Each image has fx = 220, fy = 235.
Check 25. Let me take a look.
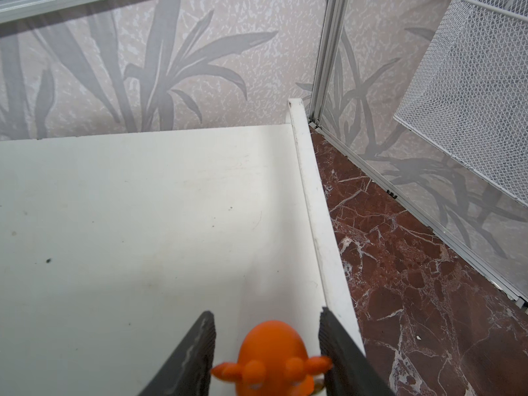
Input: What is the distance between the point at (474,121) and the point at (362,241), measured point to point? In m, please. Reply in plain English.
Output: I'd say 0.290 m.
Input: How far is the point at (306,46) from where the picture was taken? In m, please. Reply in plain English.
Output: Depth: 0.551 m.
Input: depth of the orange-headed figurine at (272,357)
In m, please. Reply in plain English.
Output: Its depth is about 0.074 m.
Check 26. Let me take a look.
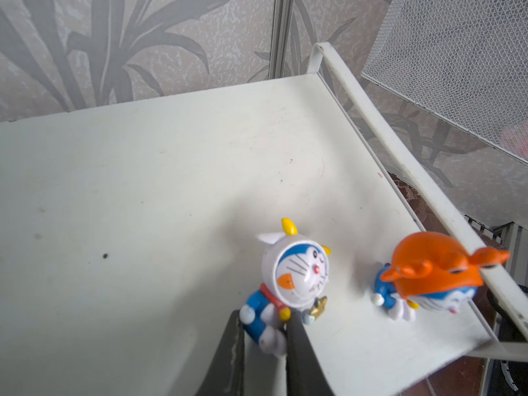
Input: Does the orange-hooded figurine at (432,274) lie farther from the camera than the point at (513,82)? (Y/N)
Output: N
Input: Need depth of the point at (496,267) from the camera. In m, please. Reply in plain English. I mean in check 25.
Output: Depth: 0.498 m.
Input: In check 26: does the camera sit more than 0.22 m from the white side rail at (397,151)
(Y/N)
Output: N
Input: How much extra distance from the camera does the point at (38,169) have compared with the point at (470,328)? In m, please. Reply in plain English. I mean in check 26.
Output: Roughly 0.022 m.
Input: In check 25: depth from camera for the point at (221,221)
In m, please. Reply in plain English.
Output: It's about 0.149 m away.
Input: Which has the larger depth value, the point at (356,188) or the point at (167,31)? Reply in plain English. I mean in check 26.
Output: It would be the point at (167,31).
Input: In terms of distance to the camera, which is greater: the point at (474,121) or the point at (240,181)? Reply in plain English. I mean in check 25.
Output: That would be the point at (474,121).
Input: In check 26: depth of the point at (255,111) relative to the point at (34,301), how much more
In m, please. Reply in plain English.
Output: Around 0.066 m deeper.
